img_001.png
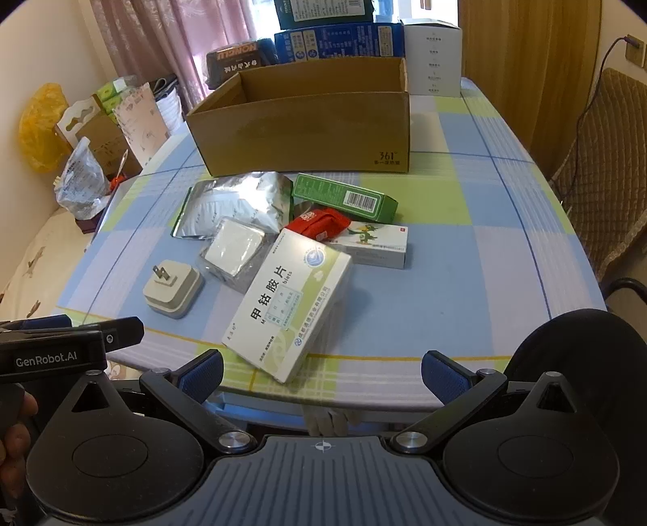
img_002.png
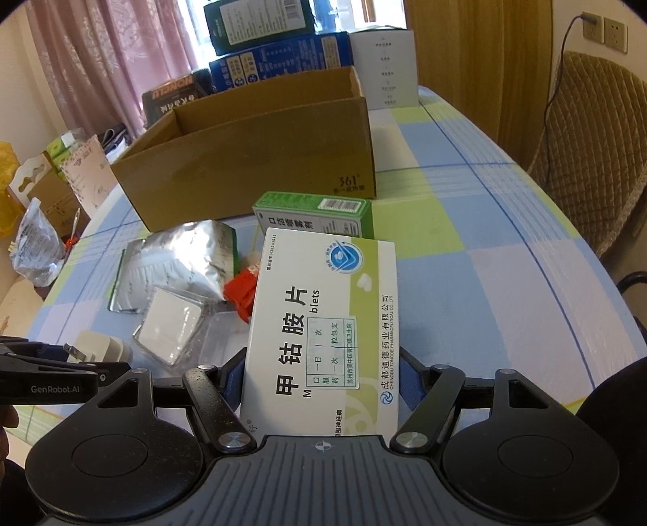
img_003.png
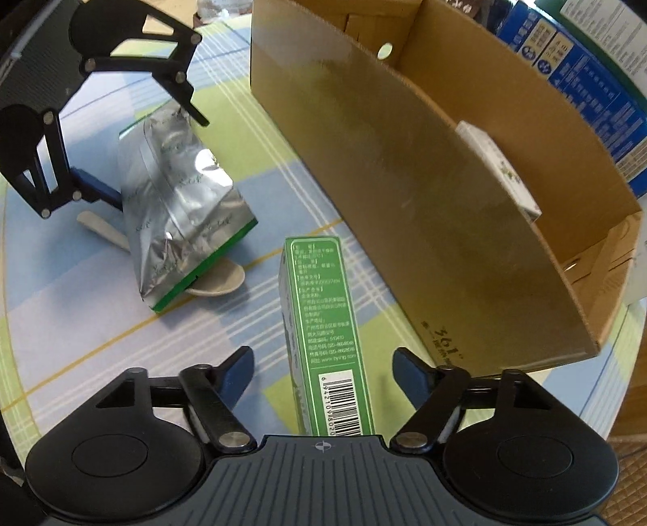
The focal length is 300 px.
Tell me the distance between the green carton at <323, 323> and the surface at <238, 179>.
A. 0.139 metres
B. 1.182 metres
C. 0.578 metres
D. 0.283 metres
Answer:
A. 0.139 metres
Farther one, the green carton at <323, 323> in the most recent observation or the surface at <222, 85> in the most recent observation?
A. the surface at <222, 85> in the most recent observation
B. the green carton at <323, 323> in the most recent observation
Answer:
A. the surface at <222, 85> in the most recent observation
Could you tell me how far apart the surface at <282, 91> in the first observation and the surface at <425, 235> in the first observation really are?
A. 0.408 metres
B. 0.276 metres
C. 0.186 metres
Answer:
A. 0.408 metres
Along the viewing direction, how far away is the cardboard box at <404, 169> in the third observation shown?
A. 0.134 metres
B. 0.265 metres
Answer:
A. 0.134 metres
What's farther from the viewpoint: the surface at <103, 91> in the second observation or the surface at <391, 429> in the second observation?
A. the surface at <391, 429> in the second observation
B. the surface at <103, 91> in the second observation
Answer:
B. the surface at <103, 91> in the second observation
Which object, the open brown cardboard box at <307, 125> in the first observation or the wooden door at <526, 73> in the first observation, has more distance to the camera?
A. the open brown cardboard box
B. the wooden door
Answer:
B. the wooden door
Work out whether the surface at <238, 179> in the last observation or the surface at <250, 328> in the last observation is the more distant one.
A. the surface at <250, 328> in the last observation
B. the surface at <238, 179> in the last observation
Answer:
B. the surface at <238, 179> in the last observation
